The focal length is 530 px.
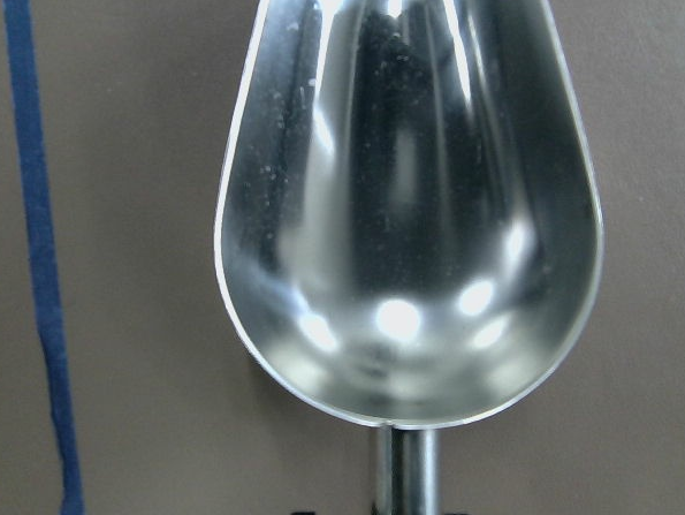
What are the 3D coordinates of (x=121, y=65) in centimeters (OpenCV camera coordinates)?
(-7.6, -6.6, 18.2)

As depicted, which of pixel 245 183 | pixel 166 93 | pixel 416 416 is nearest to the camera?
pixel 416 416

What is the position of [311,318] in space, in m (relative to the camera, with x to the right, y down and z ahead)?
(-0.009, 0.019, 0.162)

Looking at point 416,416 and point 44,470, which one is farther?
point 44,470

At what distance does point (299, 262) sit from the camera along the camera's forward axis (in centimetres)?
16.6

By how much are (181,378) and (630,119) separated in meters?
0.175

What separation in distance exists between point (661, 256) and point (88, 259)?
19.5cm

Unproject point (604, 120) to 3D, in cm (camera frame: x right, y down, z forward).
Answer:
(8.6, -4.5, 17.5)

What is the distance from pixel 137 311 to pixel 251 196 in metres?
0.063

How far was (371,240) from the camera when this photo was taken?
17.0cm

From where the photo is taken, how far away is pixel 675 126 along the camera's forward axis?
0.573 feet

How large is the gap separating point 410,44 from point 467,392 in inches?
4.35

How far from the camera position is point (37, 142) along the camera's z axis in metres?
0.184

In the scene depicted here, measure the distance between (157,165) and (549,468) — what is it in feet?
0.555

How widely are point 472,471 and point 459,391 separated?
0.051 m

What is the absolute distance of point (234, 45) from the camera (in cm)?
17.9

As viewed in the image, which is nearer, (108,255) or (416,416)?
(416,416)

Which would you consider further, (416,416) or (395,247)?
(395,247)

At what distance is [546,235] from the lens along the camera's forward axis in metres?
0.167

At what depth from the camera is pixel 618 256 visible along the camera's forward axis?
6.98 inches

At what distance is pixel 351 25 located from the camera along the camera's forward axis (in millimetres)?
173

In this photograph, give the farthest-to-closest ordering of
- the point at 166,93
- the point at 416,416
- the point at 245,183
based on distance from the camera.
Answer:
the point at 166,93 → the point at 245,183 → the point at 416,416

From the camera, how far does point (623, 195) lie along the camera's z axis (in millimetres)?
176
